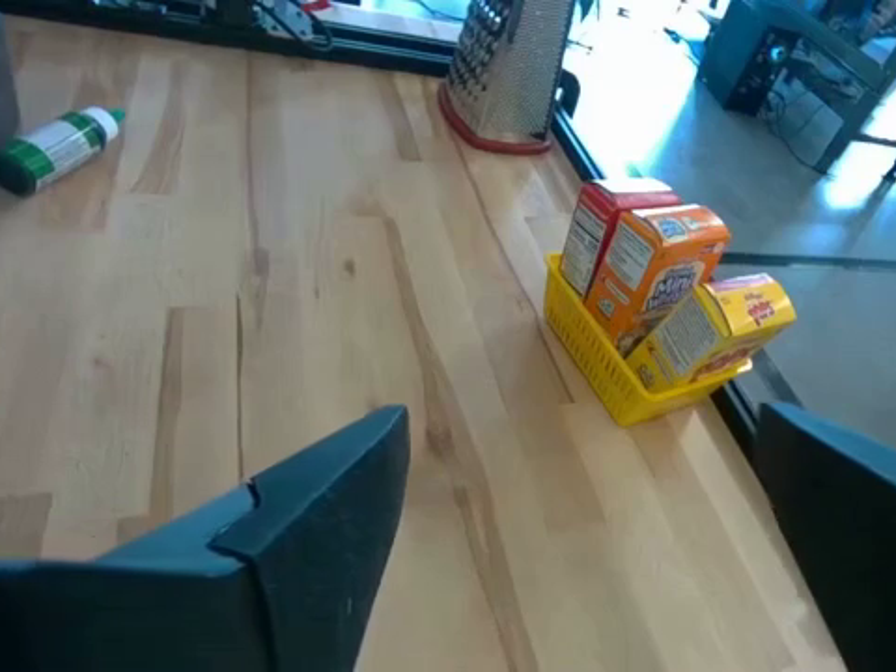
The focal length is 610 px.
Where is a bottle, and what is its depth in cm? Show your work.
Pixel: (47, 152)
Edge pixels: (47, 124), (73, 169)
Span in the image = sqrt((73 - 47)**2 + (169 - 124)**2) = 52 px
True span ~ 3.7 cm
Depth = focal length * true span / span in the image = 610 * 3.7 / 52 = 43.4 cm
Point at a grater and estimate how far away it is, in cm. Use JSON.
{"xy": [503, 73], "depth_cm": 63.8}
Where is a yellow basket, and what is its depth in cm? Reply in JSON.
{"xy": [631, 404], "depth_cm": 43.8}
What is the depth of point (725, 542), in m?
0.42
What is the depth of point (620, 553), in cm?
38.7
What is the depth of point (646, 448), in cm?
45.4
